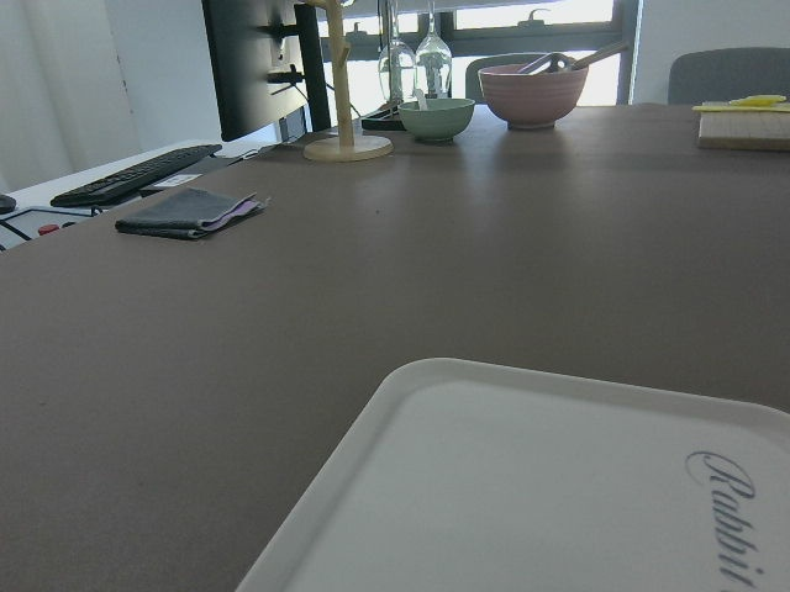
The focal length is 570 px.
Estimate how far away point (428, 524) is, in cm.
24.7
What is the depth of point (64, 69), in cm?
226.6
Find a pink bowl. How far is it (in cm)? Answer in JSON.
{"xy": [531, 101], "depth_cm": 97.7}
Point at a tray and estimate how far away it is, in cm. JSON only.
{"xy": [478, 477], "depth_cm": 26.9}
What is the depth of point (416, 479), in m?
0.272
